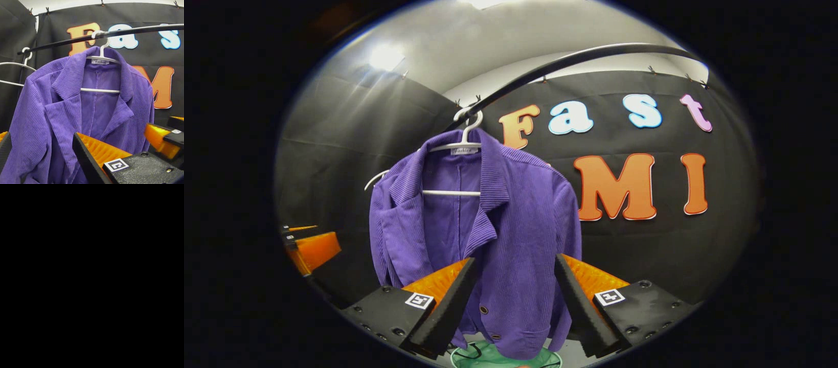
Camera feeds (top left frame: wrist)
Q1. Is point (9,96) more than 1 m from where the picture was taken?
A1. Nope

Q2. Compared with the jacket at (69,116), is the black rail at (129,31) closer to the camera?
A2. Nope

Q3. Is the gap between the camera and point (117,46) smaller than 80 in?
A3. Yep

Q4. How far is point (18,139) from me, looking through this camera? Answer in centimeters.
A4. 25.7

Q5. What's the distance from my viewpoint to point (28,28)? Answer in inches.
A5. 34.7

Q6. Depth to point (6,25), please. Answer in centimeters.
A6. 60.1

